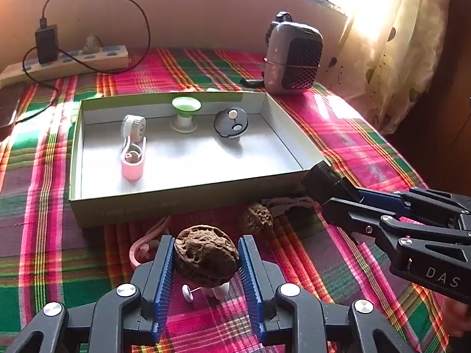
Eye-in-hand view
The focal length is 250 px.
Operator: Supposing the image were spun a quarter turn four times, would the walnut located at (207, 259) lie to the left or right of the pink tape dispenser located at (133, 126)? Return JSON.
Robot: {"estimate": "right"}
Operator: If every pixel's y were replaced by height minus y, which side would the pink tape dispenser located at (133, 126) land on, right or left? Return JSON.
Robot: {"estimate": "left"}
